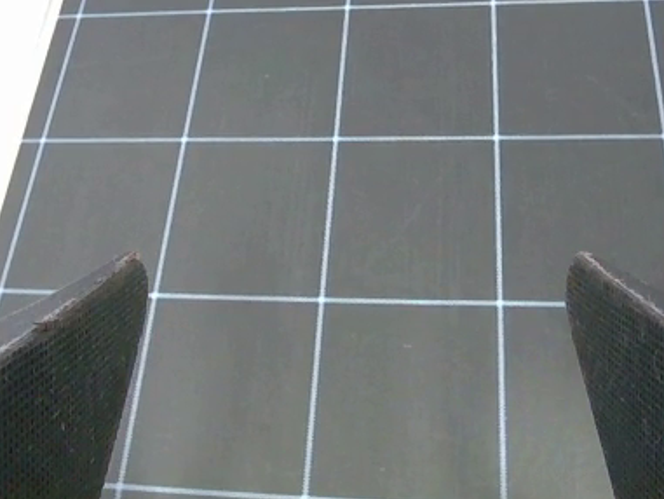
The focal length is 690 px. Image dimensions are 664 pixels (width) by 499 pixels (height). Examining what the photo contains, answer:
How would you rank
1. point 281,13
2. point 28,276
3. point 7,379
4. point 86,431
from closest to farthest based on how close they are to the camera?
point 7,379
point 86,431
point 28,276
point 281,13

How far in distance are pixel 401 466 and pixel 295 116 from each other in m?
0.229

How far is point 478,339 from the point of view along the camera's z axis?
1.264 ft

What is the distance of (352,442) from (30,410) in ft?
0.959

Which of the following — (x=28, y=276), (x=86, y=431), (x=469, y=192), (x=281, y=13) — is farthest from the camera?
(x=281, y=13)

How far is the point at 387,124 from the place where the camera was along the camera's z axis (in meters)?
0.442

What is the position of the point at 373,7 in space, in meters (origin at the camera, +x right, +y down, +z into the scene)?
(0.030, -0.173, 0.477)

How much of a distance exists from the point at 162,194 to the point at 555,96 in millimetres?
262

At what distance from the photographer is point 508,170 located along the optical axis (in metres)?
0.417

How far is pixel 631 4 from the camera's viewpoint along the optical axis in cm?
44.4

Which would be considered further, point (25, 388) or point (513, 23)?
point (513, 23)

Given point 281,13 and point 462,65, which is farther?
point 281,13

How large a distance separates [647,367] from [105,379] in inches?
3.74

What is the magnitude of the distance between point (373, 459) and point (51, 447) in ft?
0.929

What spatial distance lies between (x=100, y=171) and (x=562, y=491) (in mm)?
343

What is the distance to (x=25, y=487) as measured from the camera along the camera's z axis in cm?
10.2

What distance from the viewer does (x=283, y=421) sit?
38.8 centimetres

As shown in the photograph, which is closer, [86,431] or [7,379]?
[7,379]

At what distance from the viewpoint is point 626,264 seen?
0.386 meters

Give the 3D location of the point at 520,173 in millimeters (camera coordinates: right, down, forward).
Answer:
(116, -47, 415)

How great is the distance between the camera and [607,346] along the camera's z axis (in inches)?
4.95

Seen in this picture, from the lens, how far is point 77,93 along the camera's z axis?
492 mm

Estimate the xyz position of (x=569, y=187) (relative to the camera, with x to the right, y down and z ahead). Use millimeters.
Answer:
(144, -38, 407)
